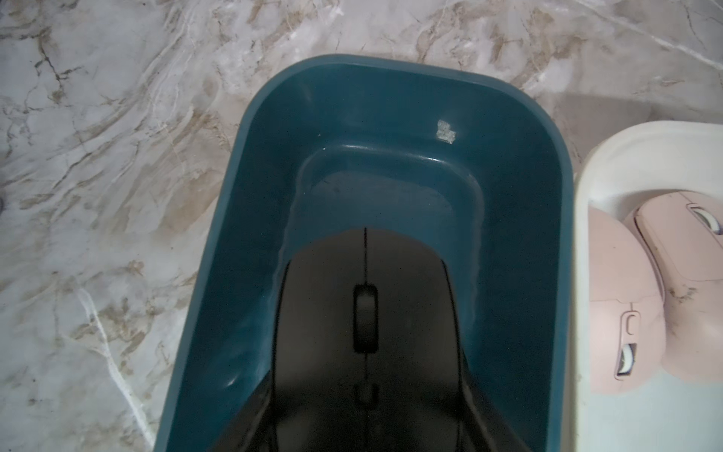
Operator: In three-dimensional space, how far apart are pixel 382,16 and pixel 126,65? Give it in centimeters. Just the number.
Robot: 21.5
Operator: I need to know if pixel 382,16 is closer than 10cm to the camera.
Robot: no
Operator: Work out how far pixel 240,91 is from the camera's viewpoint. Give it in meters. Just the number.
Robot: 0.204
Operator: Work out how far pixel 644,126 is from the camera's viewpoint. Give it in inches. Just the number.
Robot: 4.9
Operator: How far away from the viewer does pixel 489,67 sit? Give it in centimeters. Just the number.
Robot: 20.2
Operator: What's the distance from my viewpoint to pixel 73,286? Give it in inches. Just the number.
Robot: 7.2
